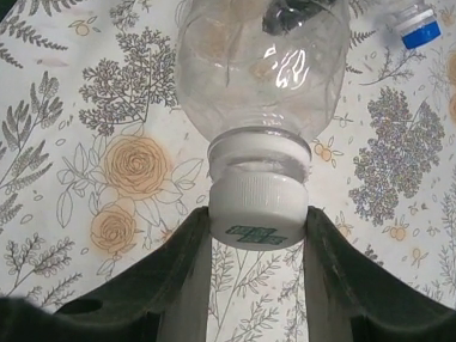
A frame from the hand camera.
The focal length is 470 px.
Is the blue cap @ (429, 32) closer to the image's left edge than to its right edge? Answer in JSON.
Answer:
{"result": "no"}
Using a heat-style depth colormap where near is light and far is dark, would the bottle @ (265, 32) or the blue cap @ (429, 32) be the darker patch? Answer the blue cap @ (429, 32) or the bottle @ (265, 32). Answer in JSON.
Answer:
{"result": "the blue cap"}
When the wrist drifts left in the image from above the bottle @ (265, 32), is it going away from or toward the blue cap @ (429, 32)? Answer in JSON.
Answer:
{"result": "away from"}
